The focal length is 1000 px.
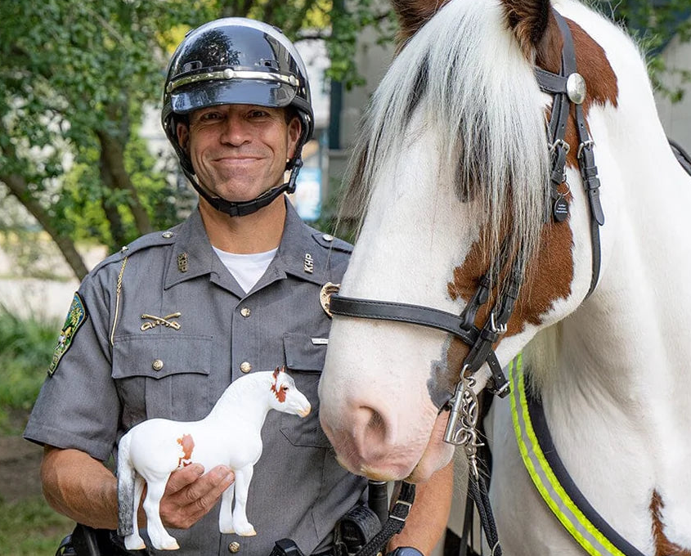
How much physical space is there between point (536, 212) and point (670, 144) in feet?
2.77

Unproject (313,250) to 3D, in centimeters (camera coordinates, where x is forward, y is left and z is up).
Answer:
(215, 7, 6)

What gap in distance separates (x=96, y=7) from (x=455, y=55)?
313 centimetres

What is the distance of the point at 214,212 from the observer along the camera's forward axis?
211 centimetres

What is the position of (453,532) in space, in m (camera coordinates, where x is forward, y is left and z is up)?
(2.98, -0.32, -0.76)

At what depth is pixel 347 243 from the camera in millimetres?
2210

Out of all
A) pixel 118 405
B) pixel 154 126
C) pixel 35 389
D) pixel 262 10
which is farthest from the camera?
pixel 35 389

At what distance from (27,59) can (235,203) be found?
3071mm

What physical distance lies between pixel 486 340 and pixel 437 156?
0.31 meters

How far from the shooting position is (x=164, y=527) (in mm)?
1675

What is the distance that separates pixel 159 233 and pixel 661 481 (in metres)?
1.20

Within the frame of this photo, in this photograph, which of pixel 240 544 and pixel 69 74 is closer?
pixel 240 544

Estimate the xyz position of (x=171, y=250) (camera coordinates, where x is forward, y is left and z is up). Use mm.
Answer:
(2102, 362, 57)

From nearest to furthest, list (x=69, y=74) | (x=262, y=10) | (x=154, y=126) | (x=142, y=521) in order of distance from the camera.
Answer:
(x=142, y=521) → (x=69, y=74) → (x=262, y=10) → (x=154, y=126)

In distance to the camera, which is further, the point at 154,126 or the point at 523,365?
the point at 154,126

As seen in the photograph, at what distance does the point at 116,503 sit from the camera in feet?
5.74

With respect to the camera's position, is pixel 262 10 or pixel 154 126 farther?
pixel 154 126

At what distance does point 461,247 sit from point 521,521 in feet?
3.02

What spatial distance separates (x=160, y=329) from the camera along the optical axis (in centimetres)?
199

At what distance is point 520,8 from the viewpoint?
5.47 ft

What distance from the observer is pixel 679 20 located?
261 inches

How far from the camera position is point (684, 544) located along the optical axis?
2111 mm

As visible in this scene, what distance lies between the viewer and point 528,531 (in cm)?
223
